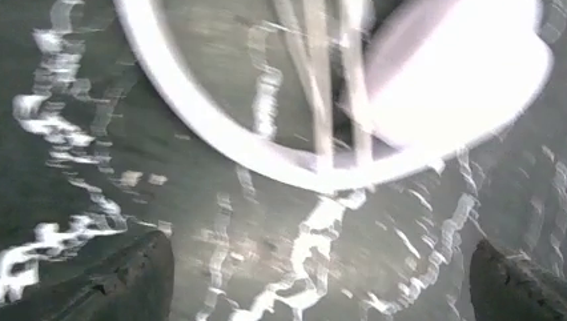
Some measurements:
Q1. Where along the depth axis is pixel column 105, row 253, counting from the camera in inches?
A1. 10.6 inches

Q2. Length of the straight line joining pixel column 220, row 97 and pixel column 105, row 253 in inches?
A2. 3.5 inches

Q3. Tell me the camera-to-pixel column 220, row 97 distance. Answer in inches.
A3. 10.6 inches

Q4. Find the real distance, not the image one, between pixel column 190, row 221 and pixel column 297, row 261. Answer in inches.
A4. 2.2 inches

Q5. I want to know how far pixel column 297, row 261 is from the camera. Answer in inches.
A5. 11.4 inches

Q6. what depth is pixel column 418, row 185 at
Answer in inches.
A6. 11.6 inches

